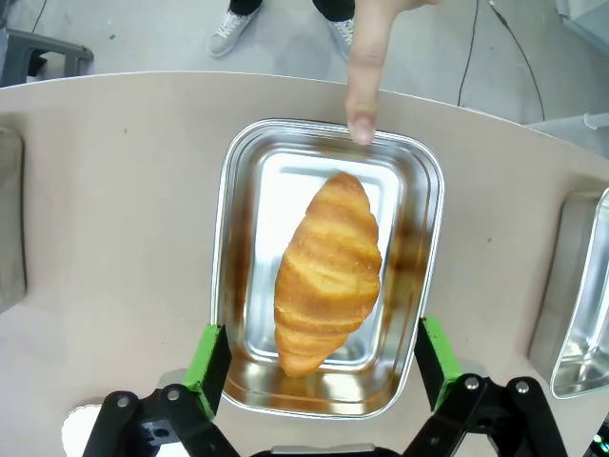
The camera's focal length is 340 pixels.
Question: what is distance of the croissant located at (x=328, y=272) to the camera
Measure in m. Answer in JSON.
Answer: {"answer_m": 0.204}

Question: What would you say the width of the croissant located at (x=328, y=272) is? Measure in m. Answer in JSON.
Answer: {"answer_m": 0.066}

